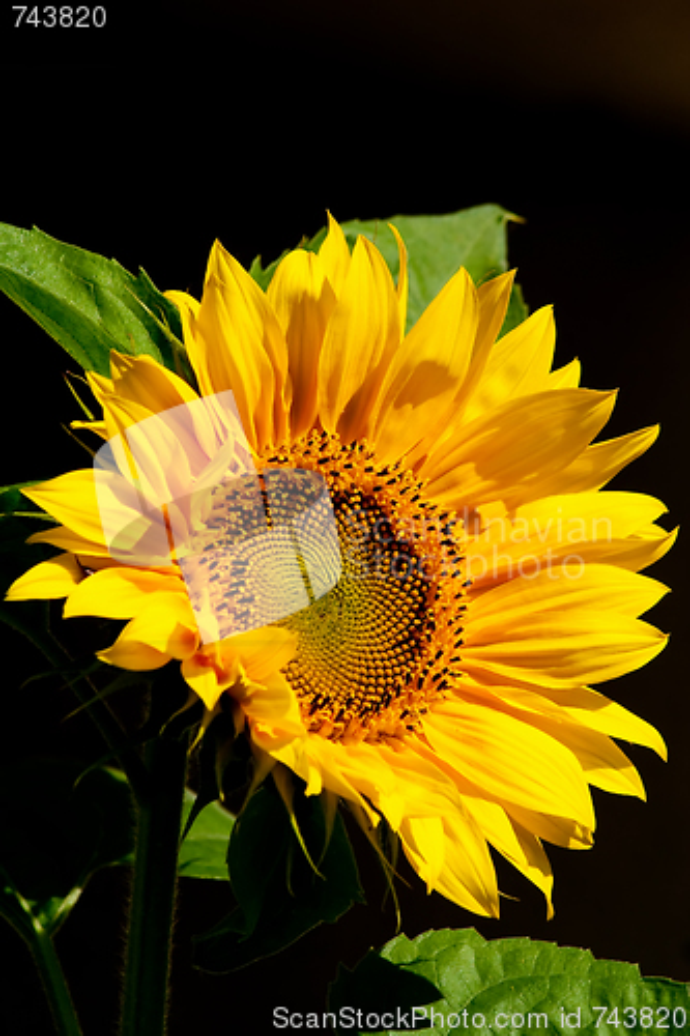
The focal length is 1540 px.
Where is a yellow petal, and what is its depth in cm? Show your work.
Position in the image: (239, 347)
Edge pixels: (212, 249), (270, 442)
Apparent span = √((270 - 212)² + (442 - 249)²) = 202 px
Actual span ≈ 5.1 cm
Depth = focal length · actual span / apparent span = 1540 · 5.1 / 202 = 38.9 cm
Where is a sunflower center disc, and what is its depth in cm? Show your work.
Position in the image: (376, 599)
Edge pixels: (363, 442), (378, 738)
Apparent span = √((378 - 363)² + (738 - 442)²) = 296 px
Actual span ≈ 8.4 cm
Depth = focal length · actual span / apparent span = 1540 · 8.4 / 296 = 43.7 cm
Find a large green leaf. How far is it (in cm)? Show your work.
Position in the image: (434, 251)
Edge pixels: (255, 260), (506, 253)
Apparent span = √((506 - 255)² + (260 - 253)²) = 251 px
Actual span ≈ 8.0 cm
Depth = focal length · actual span / apparent span = 1540 · 8.0 / 251 = 49.1 cm
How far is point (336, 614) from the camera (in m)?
0.42
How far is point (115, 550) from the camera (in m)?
0.36
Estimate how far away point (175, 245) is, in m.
0.66
